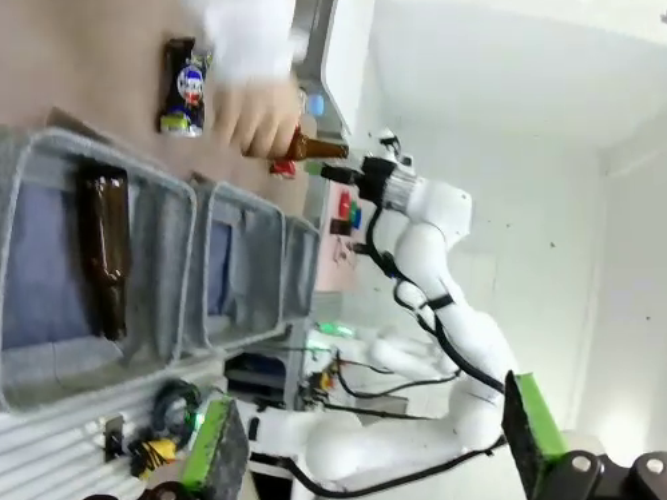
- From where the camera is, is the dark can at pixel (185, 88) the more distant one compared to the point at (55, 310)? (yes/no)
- yes
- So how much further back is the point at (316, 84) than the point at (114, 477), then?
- about 64.5 cm
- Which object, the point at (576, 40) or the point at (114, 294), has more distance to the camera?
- the point at (576, 40)
